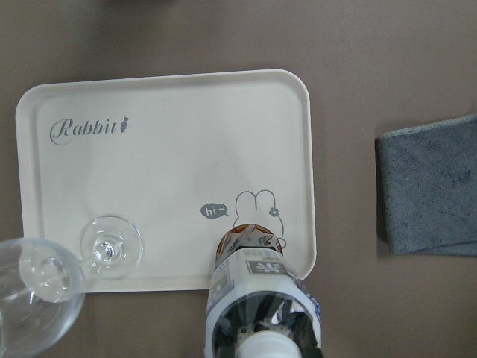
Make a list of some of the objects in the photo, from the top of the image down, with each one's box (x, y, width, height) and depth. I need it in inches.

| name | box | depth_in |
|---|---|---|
| white rectangular tray | [16, 69, 300, 223] | 14.3 |
| gray folded cloth | [376, 114, 101, 142] | 13.4 |
| plastic bottle | [204, 224, 119, 134] | 6.9 |

